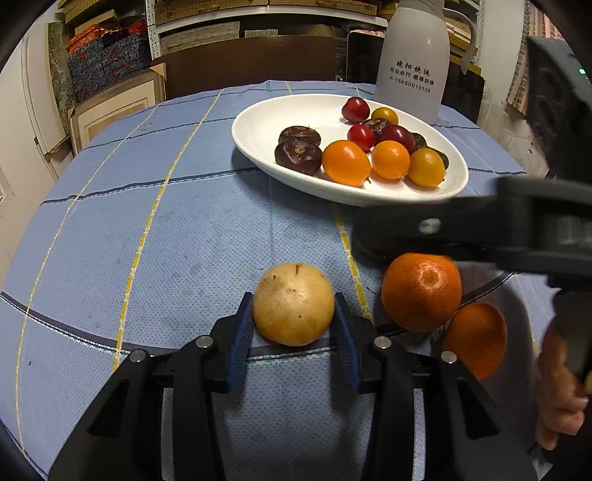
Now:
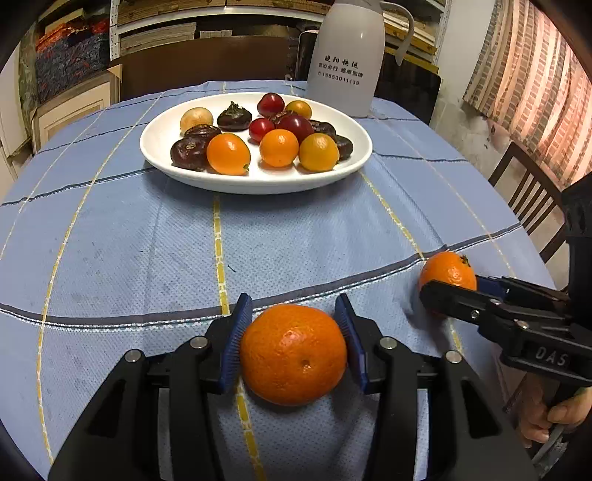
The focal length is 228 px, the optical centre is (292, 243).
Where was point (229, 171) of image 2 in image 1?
[347, 181]
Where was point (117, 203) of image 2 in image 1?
[209, 208]
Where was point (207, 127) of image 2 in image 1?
[306, 129]
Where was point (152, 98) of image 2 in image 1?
[212, 96]
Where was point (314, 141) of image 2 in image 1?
[424, 156]
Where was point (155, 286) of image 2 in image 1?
hidden
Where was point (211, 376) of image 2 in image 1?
on the gripper
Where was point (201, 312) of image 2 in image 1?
hidden
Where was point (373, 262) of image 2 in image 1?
[480, 279]
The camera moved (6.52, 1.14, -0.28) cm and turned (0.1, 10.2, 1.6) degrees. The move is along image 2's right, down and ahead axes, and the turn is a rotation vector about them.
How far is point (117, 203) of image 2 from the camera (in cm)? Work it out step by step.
Same point in image 1: (209, 208)
Lens distortion: too large to triangulate
Depth by eye ≈ 16.6 cm
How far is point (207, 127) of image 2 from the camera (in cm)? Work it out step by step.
Same point in image 1: (306, 129)
Lens distortion: too large to triangulate
Depth by eye ≈ 20.7 cm
